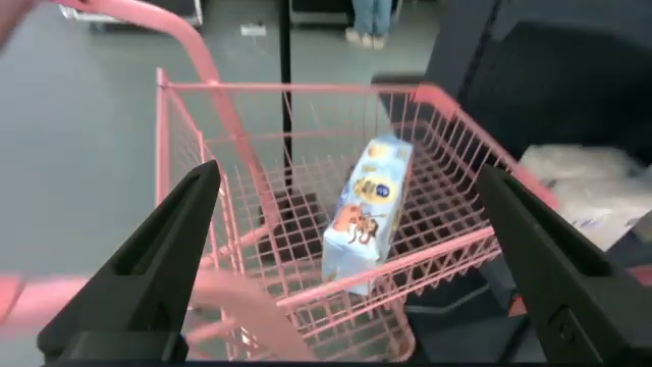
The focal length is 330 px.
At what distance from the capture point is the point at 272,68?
2.189 m

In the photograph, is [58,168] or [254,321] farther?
[58,168]

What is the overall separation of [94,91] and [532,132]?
198.5cm

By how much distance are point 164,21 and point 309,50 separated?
206.4cm

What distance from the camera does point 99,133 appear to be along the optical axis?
1.550 metres

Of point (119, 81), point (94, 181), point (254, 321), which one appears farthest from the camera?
point (119, 81)

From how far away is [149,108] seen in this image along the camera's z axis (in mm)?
1715

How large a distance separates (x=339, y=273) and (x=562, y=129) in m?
0.660

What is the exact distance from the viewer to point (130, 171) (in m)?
1.414

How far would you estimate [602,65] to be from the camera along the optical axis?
2.010ft

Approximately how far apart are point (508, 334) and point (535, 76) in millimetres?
712

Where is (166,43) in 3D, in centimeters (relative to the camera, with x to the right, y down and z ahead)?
(-101.3, -94.2, 218.6)

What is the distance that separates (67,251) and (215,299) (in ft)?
4.039

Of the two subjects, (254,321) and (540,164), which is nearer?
(254,321)

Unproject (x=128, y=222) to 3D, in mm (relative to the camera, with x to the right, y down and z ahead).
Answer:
(-716, 127, 1247)

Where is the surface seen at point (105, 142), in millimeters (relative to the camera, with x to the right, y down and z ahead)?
(-975, -208, 1513)

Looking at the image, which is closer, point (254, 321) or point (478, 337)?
point (254, 321)

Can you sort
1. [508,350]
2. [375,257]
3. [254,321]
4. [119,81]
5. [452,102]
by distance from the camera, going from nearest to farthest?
[254,321]
[375,257]
[452,102]
[508,350]
[119,81]

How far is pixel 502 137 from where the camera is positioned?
2.402ft

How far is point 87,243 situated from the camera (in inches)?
46.18

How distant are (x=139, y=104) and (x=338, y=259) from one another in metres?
1.720

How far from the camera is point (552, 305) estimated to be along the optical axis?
82mm

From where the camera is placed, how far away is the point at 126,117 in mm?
1650
